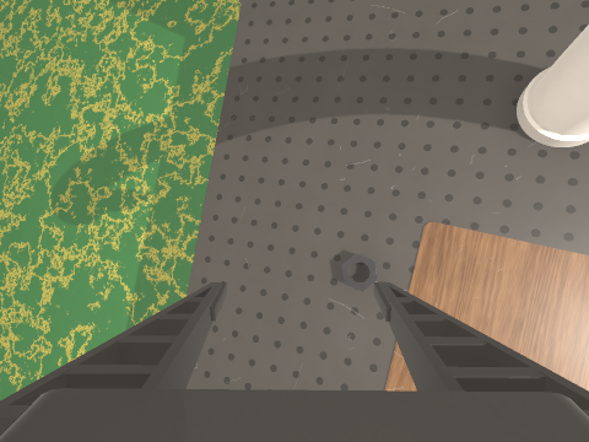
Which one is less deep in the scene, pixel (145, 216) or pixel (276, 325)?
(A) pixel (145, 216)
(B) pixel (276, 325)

B

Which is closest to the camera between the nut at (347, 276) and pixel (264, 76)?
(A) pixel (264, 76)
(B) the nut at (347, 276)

B

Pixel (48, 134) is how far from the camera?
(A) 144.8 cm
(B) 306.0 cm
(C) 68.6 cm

A

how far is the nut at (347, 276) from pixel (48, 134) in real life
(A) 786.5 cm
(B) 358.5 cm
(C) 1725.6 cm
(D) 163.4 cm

D

